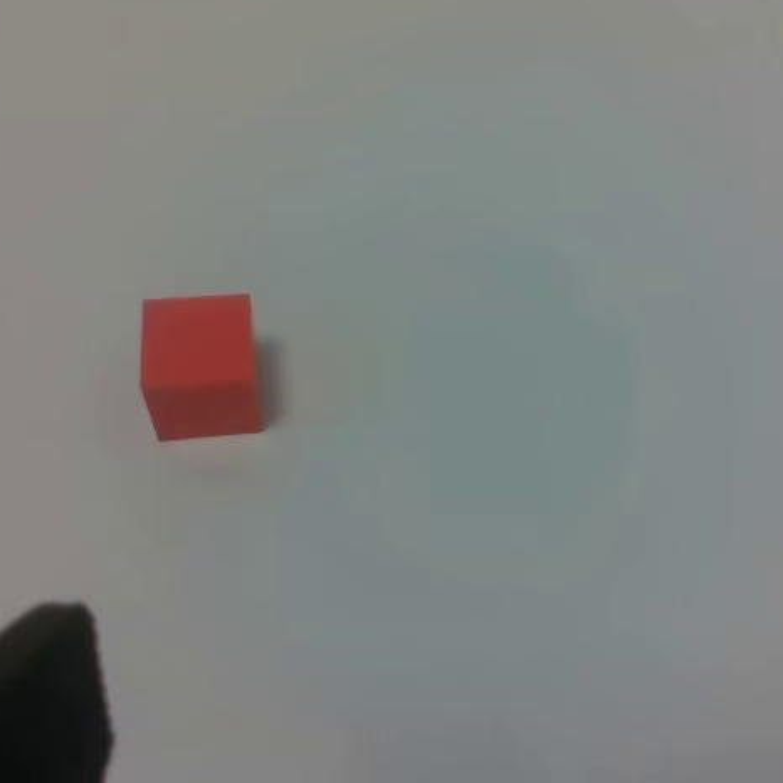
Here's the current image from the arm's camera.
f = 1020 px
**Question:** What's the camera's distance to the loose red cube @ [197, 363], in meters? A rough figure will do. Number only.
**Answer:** 0.38

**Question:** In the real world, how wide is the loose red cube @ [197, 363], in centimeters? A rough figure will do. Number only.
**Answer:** 4

